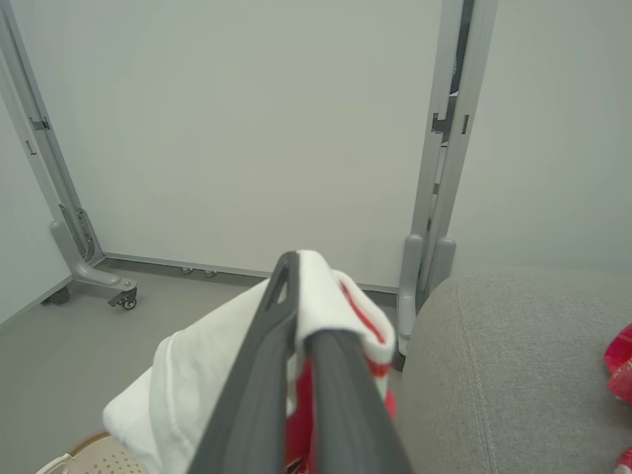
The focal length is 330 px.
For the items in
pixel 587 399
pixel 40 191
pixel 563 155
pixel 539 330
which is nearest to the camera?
pixel 587 399

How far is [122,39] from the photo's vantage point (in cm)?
67.0

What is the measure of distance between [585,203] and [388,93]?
44.2 cm

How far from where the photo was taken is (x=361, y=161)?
0.711 meters

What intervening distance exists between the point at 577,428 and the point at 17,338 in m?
1.150

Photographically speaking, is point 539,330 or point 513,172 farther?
point 513,172

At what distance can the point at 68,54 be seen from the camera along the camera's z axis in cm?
70.6

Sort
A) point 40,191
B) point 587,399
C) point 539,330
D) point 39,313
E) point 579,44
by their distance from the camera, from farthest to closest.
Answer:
point 39,313
point 40,191
point 579,44
point 539,330
point 587,399

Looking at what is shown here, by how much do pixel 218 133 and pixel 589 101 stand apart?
0.718m

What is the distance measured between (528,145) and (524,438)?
1.793 ft

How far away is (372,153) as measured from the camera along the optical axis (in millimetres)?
698

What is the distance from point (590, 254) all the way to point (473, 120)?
1.261 ft

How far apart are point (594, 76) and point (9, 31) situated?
1226mm

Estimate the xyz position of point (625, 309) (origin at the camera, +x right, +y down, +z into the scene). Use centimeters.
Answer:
(33.2, 7.8, 36.2)

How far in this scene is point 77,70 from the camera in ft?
2.373

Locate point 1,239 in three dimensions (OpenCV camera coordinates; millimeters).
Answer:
(-752, 6, 694)

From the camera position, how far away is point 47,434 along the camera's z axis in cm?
58.2

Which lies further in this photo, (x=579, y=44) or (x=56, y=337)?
(x=56, y=337)

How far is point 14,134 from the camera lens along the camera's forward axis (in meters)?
0.693

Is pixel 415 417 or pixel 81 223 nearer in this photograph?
pixel 415 417

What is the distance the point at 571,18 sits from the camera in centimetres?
53.2

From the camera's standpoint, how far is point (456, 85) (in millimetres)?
617

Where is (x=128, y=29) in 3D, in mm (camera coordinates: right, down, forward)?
(-408, -454, 658)
